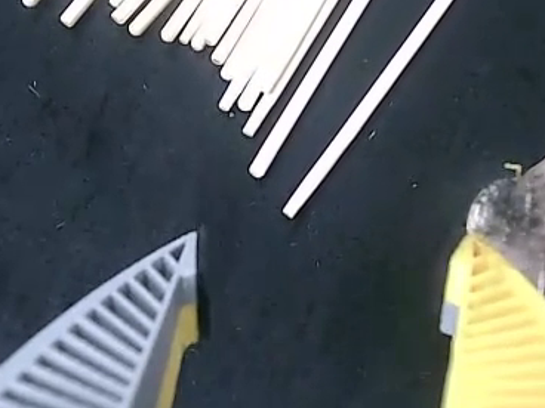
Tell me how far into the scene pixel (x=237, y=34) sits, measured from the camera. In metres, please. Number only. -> 0.253
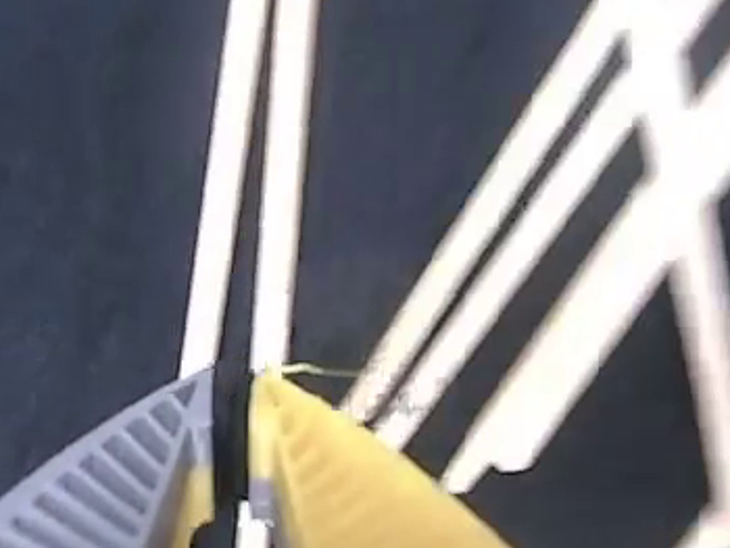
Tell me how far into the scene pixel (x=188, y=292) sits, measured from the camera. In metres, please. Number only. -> 0.172
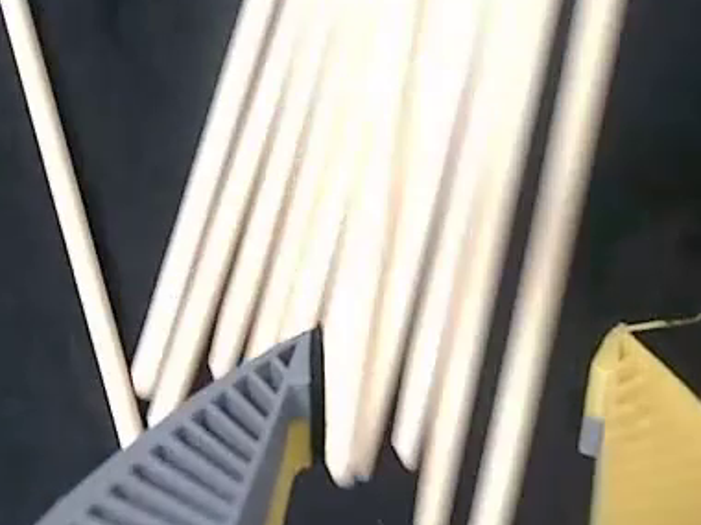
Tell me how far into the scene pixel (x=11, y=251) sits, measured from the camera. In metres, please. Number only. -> 0.189
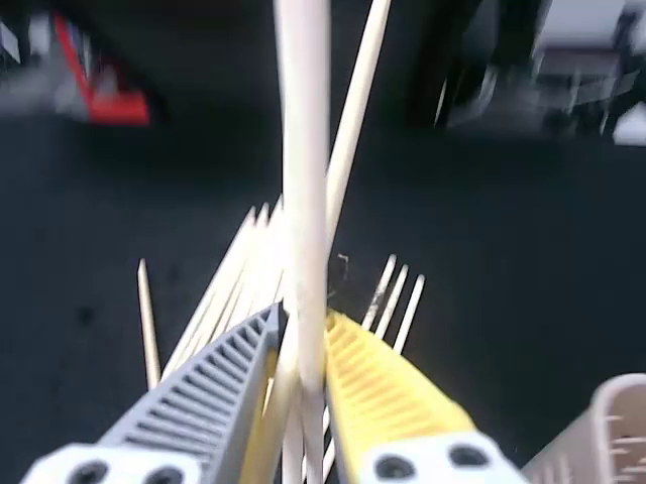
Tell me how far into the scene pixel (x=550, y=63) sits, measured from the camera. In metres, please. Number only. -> 1.777
